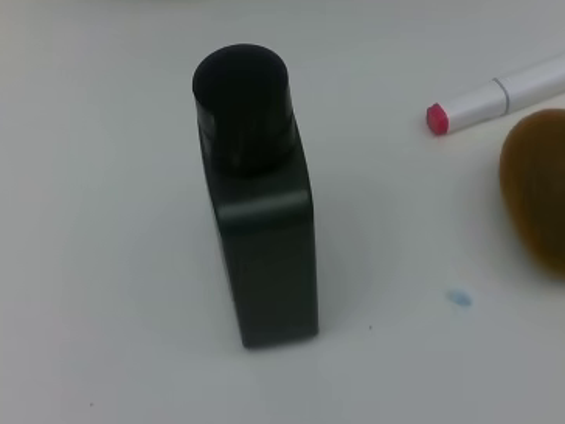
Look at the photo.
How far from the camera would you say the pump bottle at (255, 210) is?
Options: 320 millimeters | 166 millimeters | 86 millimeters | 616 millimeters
320 millimeters
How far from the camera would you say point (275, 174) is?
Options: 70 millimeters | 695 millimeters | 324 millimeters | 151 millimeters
324 millimeters
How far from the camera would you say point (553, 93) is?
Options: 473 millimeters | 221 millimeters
473 millimeters
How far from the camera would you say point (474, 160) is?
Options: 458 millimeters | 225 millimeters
458 millimeters
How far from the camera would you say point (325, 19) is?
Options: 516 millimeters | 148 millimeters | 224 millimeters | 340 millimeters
516 millimeters
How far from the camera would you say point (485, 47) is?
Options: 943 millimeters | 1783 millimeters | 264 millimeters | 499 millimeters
499 millimeters
